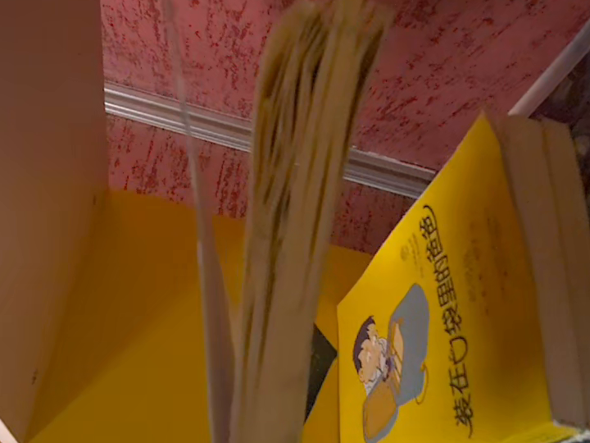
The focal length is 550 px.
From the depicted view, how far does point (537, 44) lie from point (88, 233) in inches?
16.72

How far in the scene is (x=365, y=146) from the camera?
2.751ft

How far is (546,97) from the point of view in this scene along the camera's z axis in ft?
1.002

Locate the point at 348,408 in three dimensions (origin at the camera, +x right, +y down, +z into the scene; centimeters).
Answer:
(3.6, 12.6, 38.9)

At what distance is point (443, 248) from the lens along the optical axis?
0.301 metres

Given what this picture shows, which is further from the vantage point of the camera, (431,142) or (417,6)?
(431,142)

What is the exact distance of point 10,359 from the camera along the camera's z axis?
26.6cm

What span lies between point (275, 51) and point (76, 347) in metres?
0.326

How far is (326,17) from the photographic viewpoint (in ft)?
0.320

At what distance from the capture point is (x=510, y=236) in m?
0.246

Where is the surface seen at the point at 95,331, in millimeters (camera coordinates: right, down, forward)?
(-144, 74, 378)

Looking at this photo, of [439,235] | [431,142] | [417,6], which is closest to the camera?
[439,235]

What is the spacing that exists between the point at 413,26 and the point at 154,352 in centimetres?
36.4

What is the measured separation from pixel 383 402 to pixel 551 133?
0.167m

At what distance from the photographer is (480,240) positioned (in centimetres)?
26.8

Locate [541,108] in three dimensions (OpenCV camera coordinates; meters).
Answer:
(0.126, -0.053, 0.308)

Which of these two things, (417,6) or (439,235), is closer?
(439,235)

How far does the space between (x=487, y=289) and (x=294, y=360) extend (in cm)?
19.6

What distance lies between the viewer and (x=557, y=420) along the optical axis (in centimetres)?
19.8

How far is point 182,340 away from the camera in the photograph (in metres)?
0.391

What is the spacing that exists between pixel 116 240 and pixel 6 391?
0.163 m

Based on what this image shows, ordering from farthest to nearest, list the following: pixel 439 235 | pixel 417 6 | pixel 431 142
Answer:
1. pixel 431 142
2. pixel 417 6
3. pixel 439 235
